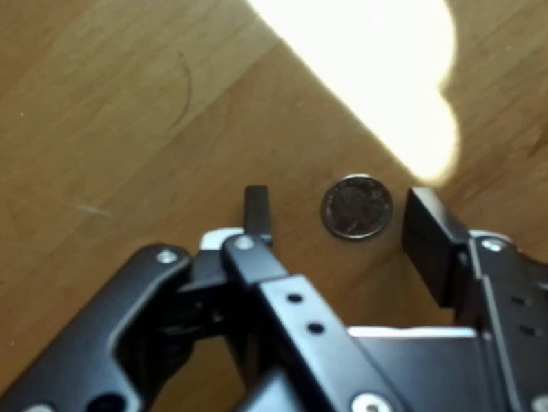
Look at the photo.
how wide is the coin, more than 4cm? Answer in JSON.
=> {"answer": false}
i need the depth for the coin
Measure in cm. No need to be exact. Answer in JSON.
=> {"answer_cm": 17}
